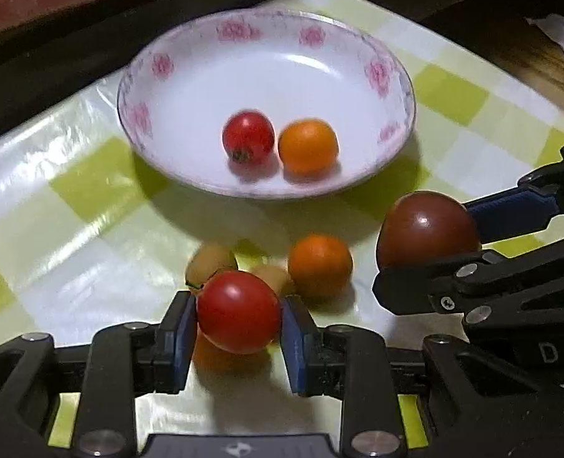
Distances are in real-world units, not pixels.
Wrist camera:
As the crow flies, the spot at column 158, row 375 to the spot at column 266, row 301 is 0.048 m.
A string stretched from the spot at column 404, row 100 to the spot at column 354, row 149 would measure 0.044 m.
The spot at column 404, row 100 sits 0.270 m from the camera.
